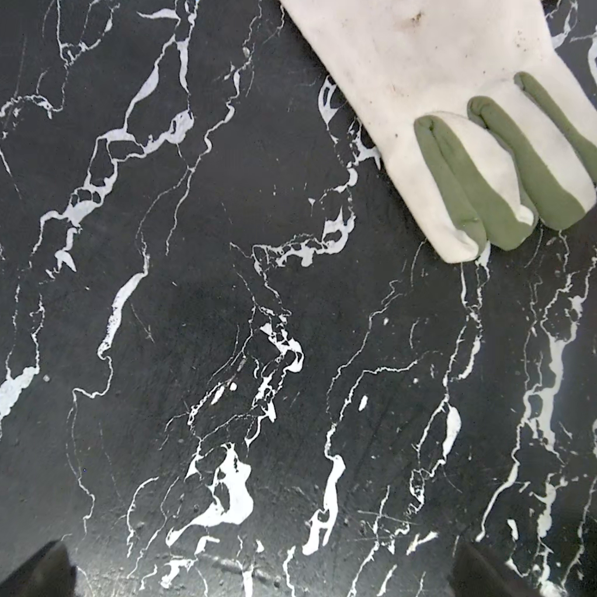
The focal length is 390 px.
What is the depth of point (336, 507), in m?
0.218
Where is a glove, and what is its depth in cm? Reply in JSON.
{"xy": [492, 137], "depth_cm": 23.2}
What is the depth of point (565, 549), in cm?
22.8
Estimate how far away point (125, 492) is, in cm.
20.8
